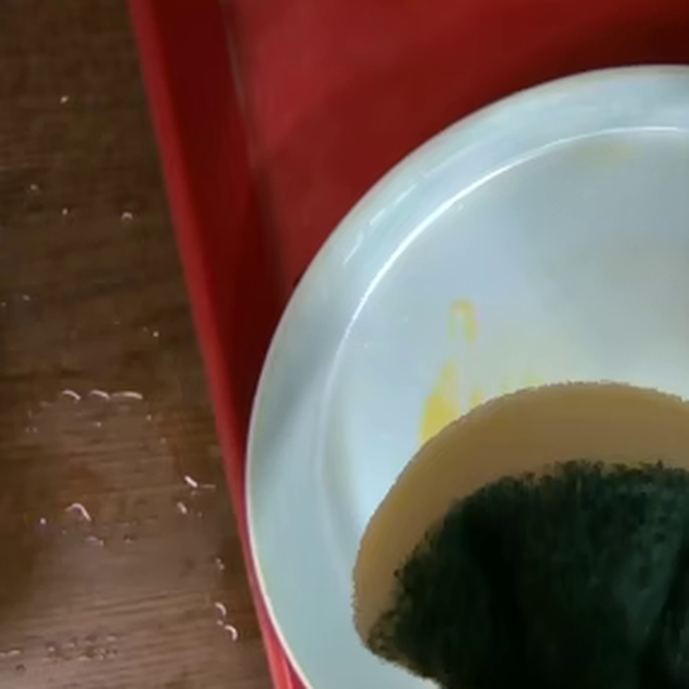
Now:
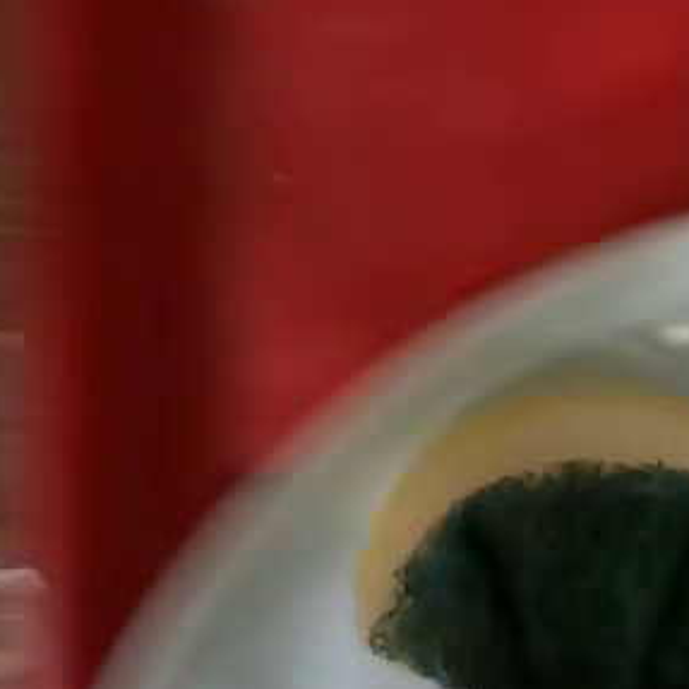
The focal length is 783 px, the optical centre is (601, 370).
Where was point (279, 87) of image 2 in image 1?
[273, 50]
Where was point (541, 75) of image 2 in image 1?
[422, 23]
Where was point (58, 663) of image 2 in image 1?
[210, 394]
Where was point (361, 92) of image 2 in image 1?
[320, 46]
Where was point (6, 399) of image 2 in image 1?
[150, 251]
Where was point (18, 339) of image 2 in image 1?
[150, 216]
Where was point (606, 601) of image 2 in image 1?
on the gripper
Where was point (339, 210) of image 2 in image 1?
[320, 117]
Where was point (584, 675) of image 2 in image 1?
on the gripper
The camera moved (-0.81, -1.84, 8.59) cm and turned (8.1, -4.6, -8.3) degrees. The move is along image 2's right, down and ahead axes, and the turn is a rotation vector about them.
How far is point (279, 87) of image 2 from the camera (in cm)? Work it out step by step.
Match in image 1: (273, 50)
Lens distortion: small
With the camera's turn undone = (273, 50) rotated by (-8.1, 4.6, 8.3) degrees = (396, 144)
Shift in x = 396 - 279 = 117 px
Pixels from centre = 396 - 601 = -205 px
Depth = (focal length * move right - pixels from centre * move ahead) / shift = (783 * (-0.81) - (-205) * 8.59) / 117 = (-634.23 - (-1760.95)) / 117 = 1126.72 / 117 = 9.6 cm
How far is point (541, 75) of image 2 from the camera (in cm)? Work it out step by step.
Match in image 1: (422, 23)
Lens distortion: small
With the camera's turn undone = (422, 23) rotated by (-8.1, 4.6, 8.3) degrees = (535, 135)
Shift in y = 135 - 75 = 60 px
Pixels from centre = 135 - 370 = -235 px
Depth = (focal length * move down - pixels from centre * move ahead) / shift = (783 * (-1.84) - (-235) * 8.59) / 60 = (-1440.72 - (-2018.65)) / 60 = 577.93 / 60 = 9.6 cm
